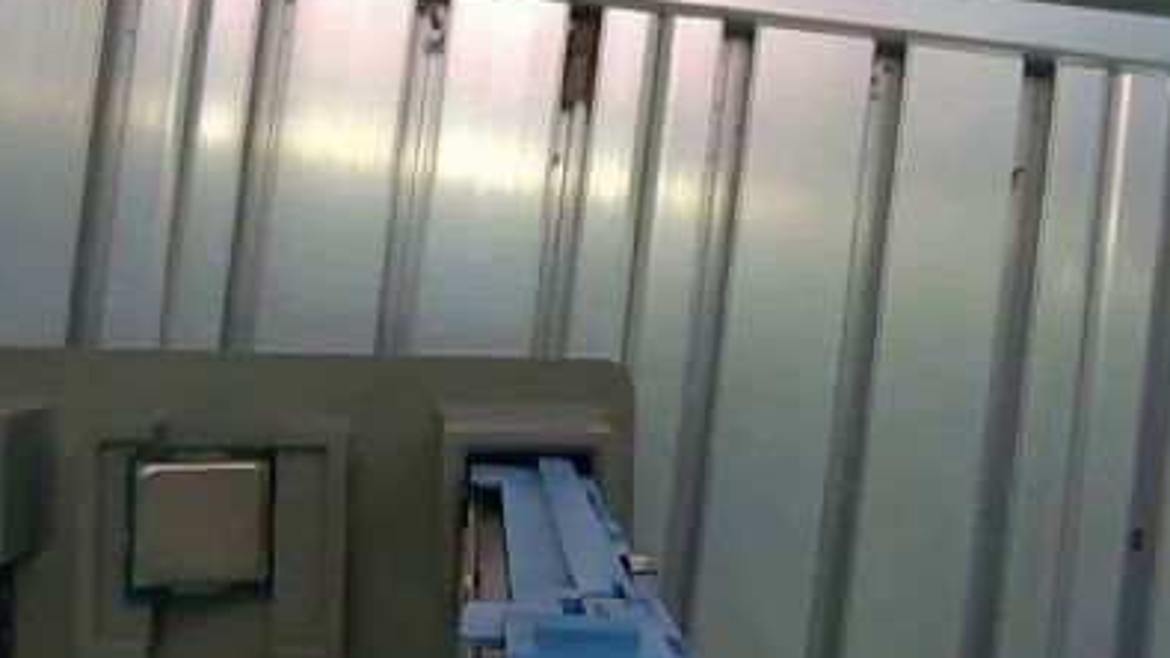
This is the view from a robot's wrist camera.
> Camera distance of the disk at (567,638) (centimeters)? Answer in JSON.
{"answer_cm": 12.5}
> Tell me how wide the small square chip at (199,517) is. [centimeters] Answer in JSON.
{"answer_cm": 3.2}
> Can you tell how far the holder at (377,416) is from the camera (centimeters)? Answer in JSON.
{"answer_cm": 29.3}
